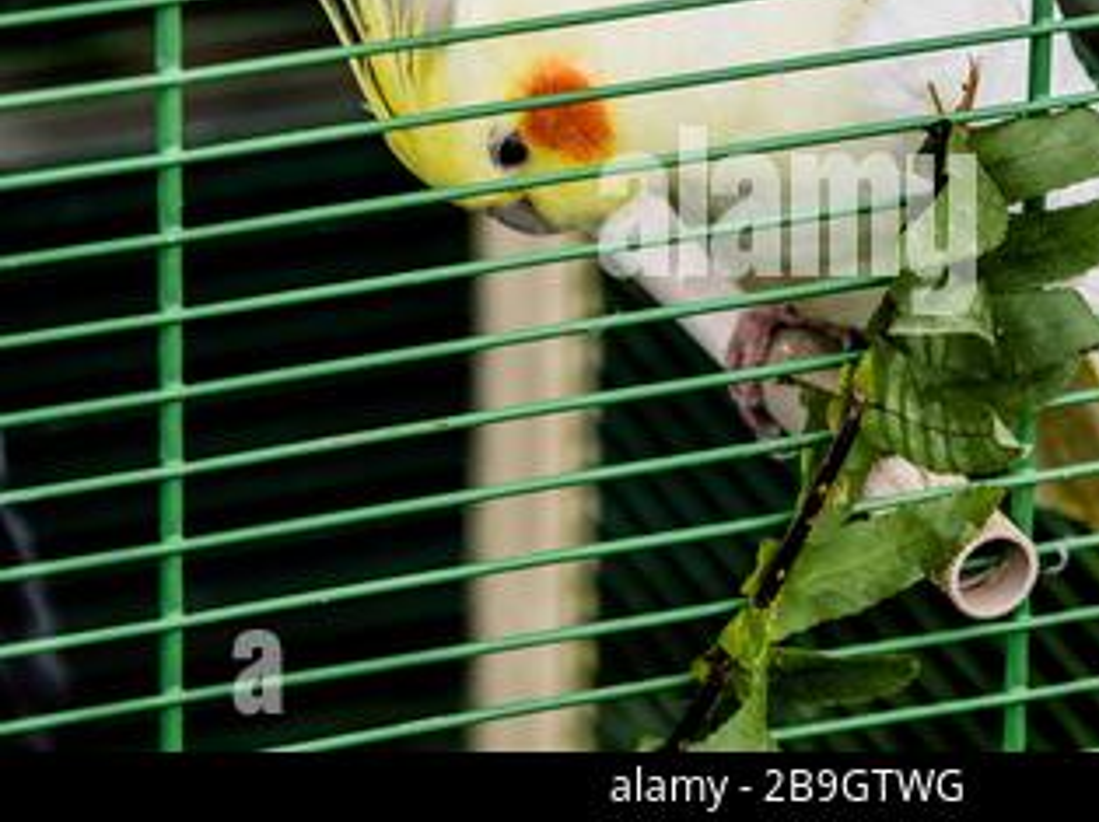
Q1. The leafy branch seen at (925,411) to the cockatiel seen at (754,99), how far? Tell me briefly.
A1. Around 13.8 centimetres, point to point.

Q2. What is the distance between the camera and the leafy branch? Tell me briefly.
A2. Depth: 77.7 centimetres.

